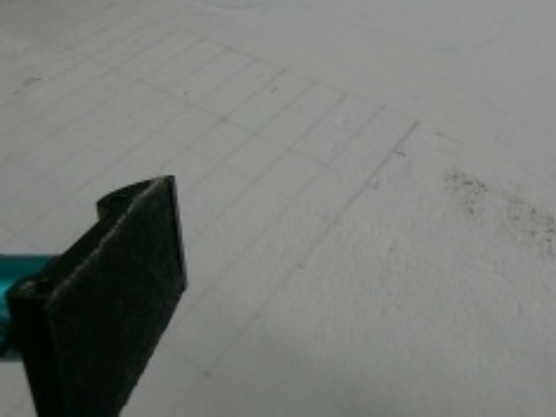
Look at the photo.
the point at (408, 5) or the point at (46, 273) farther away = the point at (408, 5)
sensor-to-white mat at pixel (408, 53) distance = 27.1 cm
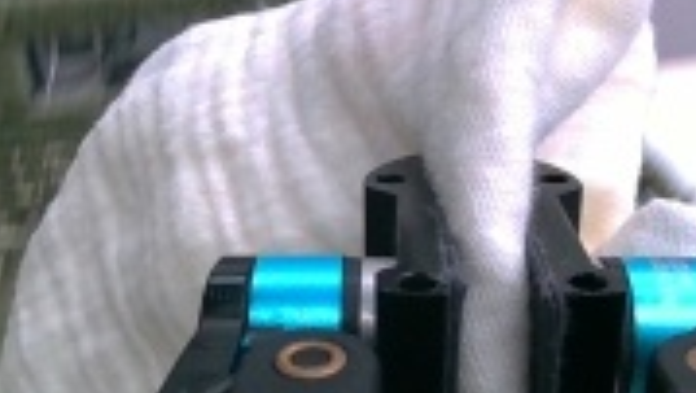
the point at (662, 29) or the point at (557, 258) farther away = the point at (662, 29)
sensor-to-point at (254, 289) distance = 8.4 cm
